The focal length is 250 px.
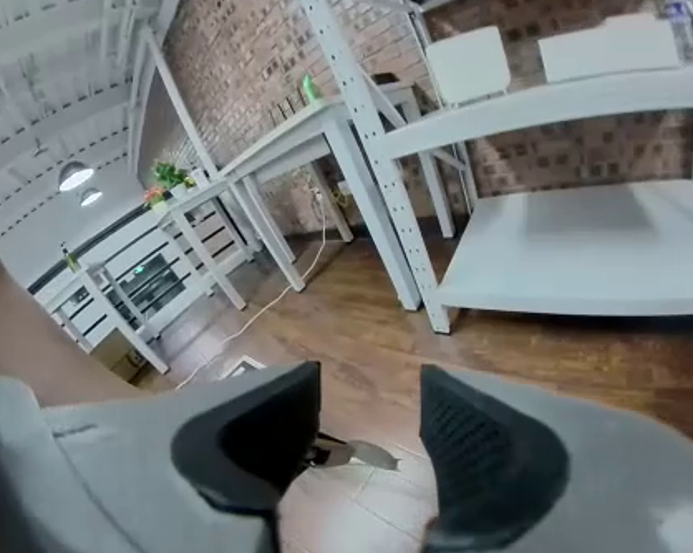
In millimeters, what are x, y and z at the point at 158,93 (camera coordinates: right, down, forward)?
(-2241, -2010, 2095)

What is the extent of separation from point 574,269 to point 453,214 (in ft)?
2.423

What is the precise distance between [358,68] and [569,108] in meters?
0.397

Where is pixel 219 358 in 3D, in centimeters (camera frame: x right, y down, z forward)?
(-65.9, 43.5, 124.3)

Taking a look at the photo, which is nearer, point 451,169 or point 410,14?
point 410,14

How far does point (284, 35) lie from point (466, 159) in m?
1.169

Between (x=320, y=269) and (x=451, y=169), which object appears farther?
(x=320, y=269)

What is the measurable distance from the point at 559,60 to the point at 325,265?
1.428 meters

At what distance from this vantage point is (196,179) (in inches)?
51.98

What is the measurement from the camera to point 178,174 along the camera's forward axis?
4.465 ft

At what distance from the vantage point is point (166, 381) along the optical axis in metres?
1.298

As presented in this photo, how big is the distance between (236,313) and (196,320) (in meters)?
0.492

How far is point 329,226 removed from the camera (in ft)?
5.797

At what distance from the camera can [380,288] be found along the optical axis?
43.97 inches

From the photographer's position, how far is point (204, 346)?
1.418m

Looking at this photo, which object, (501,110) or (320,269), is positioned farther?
(320,269)

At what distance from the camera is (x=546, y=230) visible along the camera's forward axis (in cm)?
62.0

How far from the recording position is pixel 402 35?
2.349ft

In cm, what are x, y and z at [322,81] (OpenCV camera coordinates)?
(-14.3, -98.9, 106.0)

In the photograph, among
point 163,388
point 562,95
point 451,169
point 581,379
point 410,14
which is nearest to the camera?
point 562,95

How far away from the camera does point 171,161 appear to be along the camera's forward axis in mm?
2946

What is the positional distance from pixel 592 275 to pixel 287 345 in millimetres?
1097

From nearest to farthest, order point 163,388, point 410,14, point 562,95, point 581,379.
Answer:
1. point 562,95
2. point 581,379
3. point 410,14
4. point 163,388
